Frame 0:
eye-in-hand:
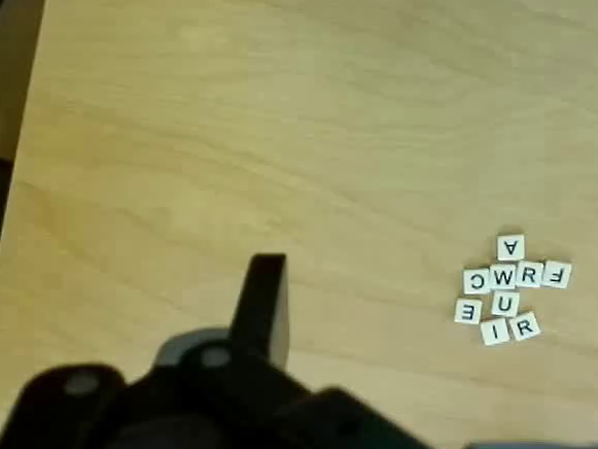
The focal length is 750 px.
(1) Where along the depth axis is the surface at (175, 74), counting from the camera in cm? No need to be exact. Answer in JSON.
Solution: {"estimate_cm": 55}
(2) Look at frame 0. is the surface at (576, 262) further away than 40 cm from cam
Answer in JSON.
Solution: {"estimate": true}
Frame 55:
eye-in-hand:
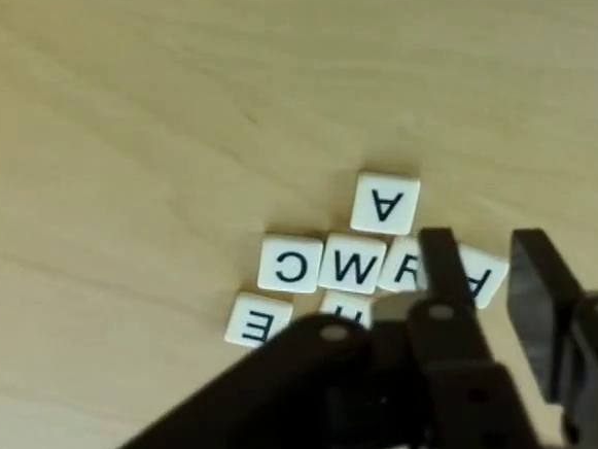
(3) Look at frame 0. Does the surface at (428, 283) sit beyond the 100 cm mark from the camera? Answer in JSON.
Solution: {"estimate": false}
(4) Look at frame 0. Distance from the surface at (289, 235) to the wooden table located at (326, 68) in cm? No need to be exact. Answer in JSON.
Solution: {"estimate_cm": 13}
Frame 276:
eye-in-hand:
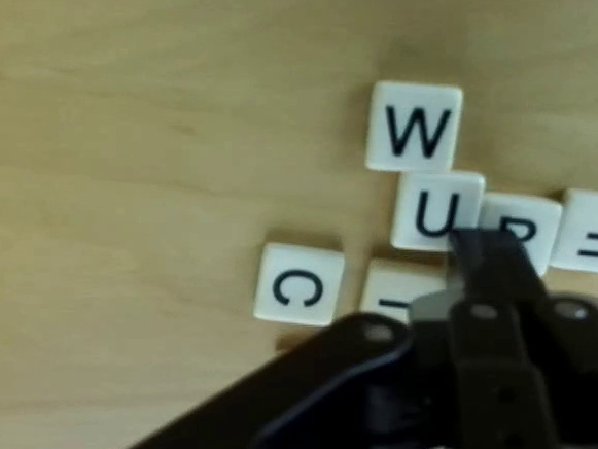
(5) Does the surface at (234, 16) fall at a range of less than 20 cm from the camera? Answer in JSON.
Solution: {"estimate": true}
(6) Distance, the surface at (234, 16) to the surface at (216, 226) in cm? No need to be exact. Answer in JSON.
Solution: {"estimate_cm": 5}
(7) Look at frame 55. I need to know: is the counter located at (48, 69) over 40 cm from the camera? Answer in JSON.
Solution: {"estimate": false}
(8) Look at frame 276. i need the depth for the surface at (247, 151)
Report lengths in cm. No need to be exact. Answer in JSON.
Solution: {"estimate_cm": 16}
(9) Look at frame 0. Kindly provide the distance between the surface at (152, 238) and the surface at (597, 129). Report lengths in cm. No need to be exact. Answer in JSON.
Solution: {"estimate_cm": 34}
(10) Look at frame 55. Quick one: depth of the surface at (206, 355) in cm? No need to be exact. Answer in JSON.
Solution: {"estimate_cm": 26}
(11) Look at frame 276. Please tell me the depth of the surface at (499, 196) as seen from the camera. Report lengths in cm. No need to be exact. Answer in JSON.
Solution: {"estimate_cm": 16}
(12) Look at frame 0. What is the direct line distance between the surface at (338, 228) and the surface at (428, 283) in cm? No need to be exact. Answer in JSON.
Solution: {"estimate_cm": 8}
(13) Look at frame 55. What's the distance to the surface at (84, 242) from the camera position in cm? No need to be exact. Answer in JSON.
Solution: {"estimate_cm": 24}
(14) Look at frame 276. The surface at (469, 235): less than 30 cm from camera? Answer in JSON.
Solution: {"estimate": true}
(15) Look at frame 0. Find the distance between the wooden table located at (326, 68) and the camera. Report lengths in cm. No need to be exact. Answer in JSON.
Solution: {"estimate_cm": 53}
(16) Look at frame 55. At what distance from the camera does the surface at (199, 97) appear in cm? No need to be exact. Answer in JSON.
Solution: {"estimate_cm": 21}
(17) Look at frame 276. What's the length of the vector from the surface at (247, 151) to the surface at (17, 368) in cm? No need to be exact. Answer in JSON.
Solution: {"estimate_cm": 8}
